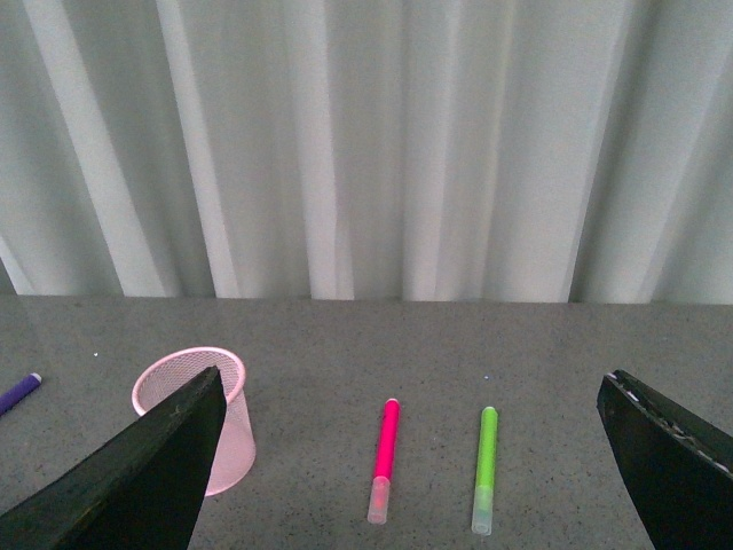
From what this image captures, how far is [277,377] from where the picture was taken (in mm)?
519

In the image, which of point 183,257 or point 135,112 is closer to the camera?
point 135,112

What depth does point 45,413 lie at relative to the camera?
1.574ft

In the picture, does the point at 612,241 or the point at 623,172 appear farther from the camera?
the point at 612,241

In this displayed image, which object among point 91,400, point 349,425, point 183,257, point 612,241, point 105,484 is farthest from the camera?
point 183,257

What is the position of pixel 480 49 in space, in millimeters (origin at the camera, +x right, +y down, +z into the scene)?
(129, -263, 515)

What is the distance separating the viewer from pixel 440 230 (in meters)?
0.609

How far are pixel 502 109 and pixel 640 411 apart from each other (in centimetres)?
54.5

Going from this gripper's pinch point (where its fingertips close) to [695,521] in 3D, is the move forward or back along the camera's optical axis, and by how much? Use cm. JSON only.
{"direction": "back", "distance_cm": 2.7}

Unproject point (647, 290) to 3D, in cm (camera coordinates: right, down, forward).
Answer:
(40.0, 1.4, 64.4)

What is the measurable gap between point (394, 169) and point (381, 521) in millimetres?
429

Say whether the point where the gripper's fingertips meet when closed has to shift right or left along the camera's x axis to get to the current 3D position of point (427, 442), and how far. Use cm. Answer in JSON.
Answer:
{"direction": "right", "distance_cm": 5.1}

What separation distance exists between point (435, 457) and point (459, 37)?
0.436 metres

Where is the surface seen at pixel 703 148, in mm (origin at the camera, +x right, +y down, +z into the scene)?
(394, -155, 528)

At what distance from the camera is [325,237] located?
2.030 feet

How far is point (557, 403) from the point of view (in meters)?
0.476

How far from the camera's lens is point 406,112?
1.874 feet

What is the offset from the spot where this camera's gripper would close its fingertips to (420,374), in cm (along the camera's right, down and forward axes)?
(5.4, 8.4, 42.0)

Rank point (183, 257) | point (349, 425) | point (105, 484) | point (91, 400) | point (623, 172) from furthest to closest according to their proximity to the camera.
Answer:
1. point (183, 257)
2. point (623, 172)
3. point (91, 400)
4. point (349, 425)
5. point (105, 484)

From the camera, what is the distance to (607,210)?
1.998 ft

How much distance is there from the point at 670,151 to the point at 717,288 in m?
0.236

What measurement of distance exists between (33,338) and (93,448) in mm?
246

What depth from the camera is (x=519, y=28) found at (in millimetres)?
509

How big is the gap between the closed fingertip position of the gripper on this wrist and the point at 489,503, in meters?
0.325

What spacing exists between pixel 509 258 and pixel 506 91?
0.225 m

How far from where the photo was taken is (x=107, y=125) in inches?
21.57

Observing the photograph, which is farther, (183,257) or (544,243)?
(183,257)
